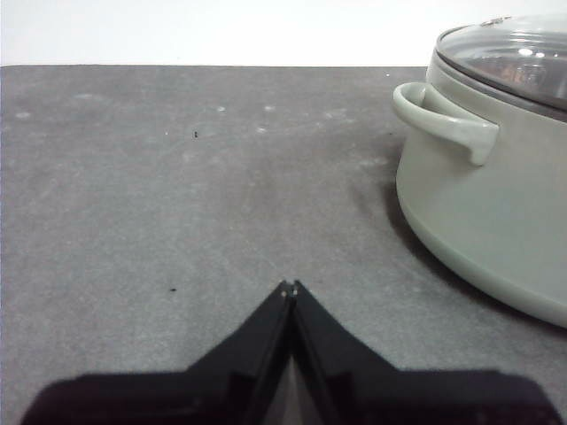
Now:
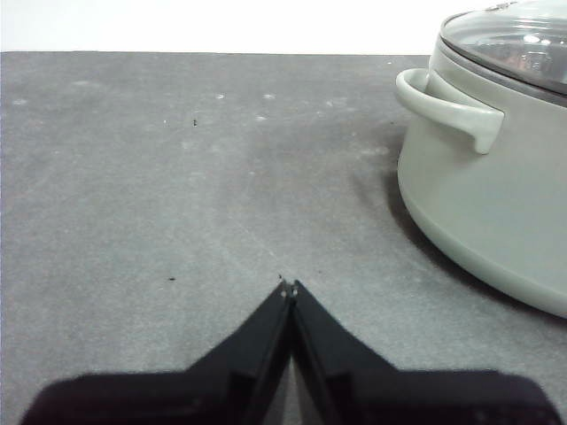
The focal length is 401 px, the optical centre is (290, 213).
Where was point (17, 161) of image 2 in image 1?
[20, 173]
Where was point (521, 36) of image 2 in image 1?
[515, 49]
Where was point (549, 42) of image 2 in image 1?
[543, 55]
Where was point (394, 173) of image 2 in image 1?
[393, 183]
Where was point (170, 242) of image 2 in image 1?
[171, 253]
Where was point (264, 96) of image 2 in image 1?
[264, 108]
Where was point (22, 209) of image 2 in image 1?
[25, 221]
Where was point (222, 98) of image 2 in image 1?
[223, 111]
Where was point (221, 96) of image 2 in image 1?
[222, 108]
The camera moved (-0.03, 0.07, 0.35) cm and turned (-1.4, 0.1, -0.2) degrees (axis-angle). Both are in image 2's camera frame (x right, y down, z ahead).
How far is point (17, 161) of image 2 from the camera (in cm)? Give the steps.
Match in image 1: (20, 173)
Lens distortion: small
Corrected for the turn = (20, 173) rotated by (1.4, -0.1, 0.2) degrees = (18, 162)
Shift in x = 18 - 17 = 1 px, too small to triangulate
Depth by eye ≈ 38.0 cm
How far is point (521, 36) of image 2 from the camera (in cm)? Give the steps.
Match in image 1: (515, 49)
Lens distortion: small
Corrected for the turn = (515, 49) rotated by (1.4, -0.1, 0.2) degrees = (517, 38)
Shift in x = 517 - 521 = -4 px, too small to triangulate
Depth by eye ≈ 33.2 cm
